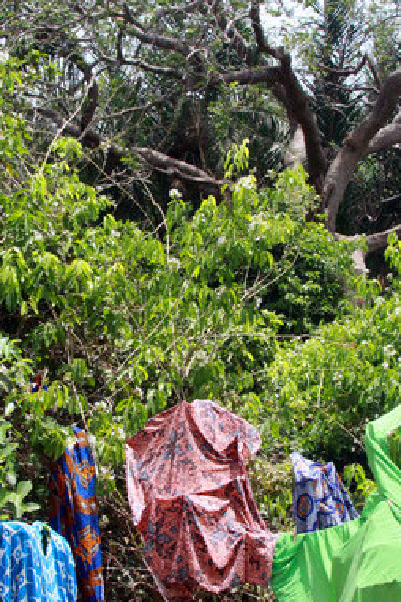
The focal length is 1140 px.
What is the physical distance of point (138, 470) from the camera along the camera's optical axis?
4.93 metres

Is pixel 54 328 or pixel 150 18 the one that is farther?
pixel 150 18

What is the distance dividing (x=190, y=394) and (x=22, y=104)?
7.90 ft

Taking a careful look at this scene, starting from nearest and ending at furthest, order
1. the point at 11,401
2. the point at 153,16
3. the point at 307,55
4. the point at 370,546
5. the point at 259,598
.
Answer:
the point at 370,546
the point at 11,401
the point at 259,598
the point at 153,16
the point at 307,55

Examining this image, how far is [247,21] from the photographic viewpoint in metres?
13.2

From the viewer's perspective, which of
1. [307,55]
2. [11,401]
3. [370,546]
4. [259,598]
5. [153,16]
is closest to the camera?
[370,546]

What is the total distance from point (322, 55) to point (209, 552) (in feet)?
34.4

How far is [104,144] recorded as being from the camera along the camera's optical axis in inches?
261

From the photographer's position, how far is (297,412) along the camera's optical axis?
230 inches

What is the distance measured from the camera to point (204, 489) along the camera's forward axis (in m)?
4.83

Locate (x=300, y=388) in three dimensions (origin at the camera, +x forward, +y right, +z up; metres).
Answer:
(6.03, 0.53, -0.46)

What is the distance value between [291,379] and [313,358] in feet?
0.51

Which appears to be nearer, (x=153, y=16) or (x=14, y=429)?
(x=14, y=429)

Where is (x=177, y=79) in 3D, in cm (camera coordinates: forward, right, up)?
(1247, -25, 242)

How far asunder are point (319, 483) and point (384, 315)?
1.05m

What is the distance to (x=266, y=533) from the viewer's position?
482 cm

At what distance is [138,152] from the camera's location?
12.2 m

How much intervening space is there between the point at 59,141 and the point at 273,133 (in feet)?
27.6

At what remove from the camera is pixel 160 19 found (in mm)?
12290

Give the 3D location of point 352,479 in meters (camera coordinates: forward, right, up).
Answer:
(5.84, 0.78, -0.92)

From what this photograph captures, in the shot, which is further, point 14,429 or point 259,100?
point 259,100

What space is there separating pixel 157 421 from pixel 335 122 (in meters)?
10.0

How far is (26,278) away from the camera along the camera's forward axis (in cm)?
503
